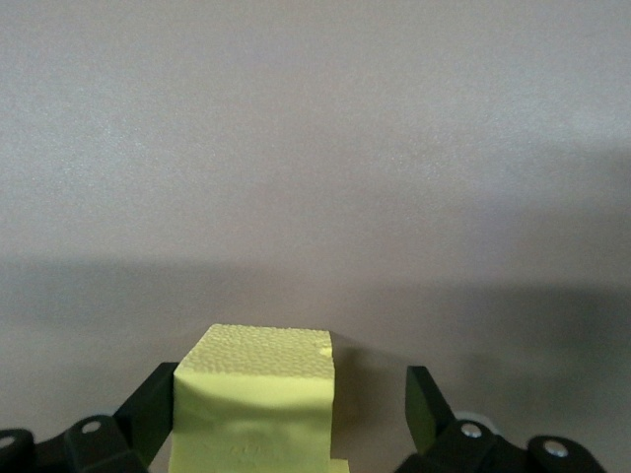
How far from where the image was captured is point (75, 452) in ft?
0.306

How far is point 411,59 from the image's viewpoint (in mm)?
184

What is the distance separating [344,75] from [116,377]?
188 mm

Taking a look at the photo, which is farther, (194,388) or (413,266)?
(413,266)

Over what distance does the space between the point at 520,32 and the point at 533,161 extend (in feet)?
0.206

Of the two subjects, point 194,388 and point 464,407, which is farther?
point 464,407

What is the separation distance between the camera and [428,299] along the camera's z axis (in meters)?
0.190

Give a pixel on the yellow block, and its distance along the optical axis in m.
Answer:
[258,399], 0.132 m

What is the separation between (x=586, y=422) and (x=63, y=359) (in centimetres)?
26.8

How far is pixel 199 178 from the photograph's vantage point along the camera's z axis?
7.34 inches

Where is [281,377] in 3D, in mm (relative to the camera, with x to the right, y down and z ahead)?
(-13, 48, 133)

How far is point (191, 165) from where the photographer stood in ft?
0.610

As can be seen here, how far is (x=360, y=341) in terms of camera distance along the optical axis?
0.191 m

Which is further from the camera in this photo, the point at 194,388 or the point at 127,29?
the point at 127,29

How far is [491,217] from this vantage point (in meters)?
0.188

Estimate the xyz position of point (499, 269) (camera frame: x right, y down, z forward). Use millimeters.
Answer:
(90, 14, 190)

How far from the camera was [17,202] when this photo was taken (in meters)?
0.186

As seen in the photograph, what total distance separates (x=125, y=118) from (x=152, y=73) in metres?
0.025
